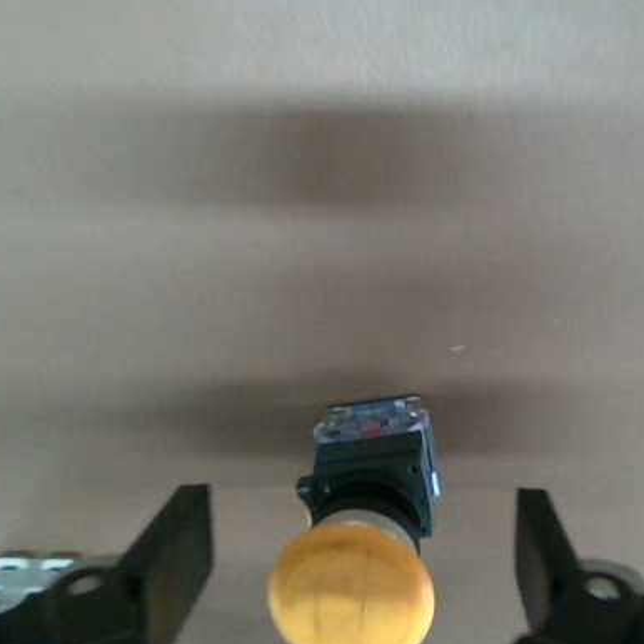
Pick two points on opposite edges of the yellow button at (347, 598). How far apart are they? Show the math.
Real size ≈ 3.7 cm
Opposite edges: (269, 598), (434, 598)
Size in the image = 434 - 269 = 165 px
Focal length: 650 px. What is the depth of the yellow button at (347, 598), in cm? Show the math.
Distance = focal length × real size / size in the image = 650 × 3.7 / 165 = 14.6 cm
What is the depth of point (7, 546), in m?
0.225
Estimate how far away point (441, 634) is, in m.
0.241
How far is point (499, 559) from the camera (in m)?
0.232
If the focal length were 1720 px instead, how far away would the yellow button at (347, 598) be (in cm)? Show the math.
Distance = focal length × real size / size in the image = 1720 × 3.7 / 165 = 38.6 cm
